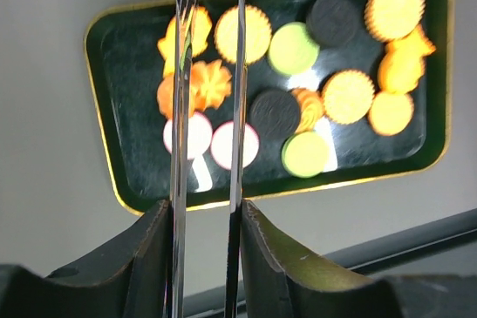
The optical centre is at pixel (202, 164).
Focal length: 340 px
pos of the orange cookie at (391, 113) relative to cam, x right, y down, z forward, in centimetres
17.6, -4.7, 31.6
